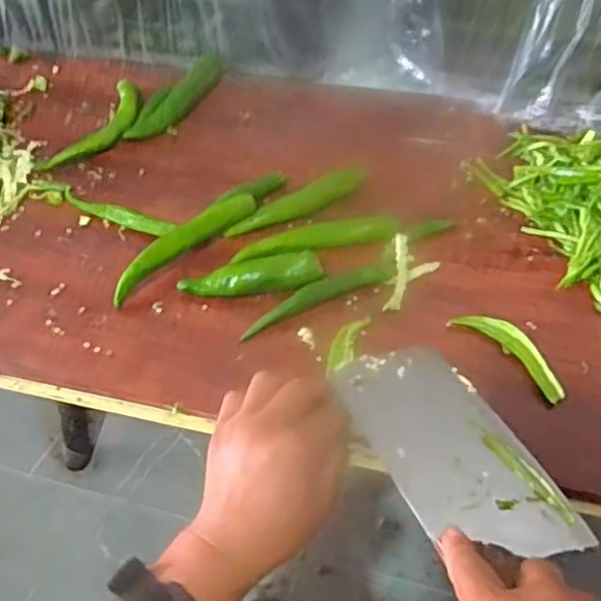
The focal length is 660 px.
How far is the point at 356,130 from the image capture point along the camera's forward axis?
2.138ft

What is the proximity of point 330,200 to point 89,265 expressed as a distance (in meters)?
0.21

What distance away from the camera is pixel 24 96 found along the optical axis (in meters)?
0.69

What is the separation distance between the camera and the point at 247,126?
0.66 m

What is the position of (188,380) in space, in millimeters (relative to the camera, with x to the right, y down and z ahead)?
(-83, 59, 487)

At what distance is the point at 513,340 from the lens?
1.600 ft

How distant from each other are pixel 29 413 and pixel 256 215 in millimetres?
885

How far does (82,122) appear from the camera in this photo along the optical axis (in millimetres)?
668

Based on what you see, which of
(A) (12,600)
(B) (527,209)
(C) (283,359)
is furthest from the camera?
(A) (12,600)

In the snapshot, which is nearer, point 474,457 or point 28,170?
point 474,457

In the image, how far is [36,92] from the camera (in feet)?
2.29

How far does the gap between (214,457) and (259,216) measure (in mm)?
220

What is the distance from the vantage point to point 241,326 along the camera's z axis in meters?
0.51

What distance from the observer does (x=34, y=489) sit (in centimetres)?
118.8

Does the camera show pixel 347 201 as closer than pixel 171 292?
No

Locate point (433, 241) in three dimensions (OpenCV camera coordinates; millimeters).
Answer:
(108, -48, 540)

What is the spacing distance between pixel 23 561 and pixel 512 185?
102.3 centimetres

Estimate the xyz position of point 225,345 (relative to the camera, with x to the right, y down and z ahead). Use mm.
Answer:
(-57, 34, 503)

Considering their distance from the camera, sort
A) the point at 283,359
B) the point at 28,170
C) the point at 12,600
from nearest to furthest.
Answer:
the point at 283,359, the point at 28,170, the point at 12,600

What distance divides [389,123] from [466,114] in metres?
0.07

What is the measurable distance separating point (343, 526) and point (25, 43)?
2.724 feet

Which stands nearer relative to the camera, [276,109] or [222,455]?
[222,455]

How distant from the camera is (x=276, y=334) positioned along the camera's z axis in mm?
504
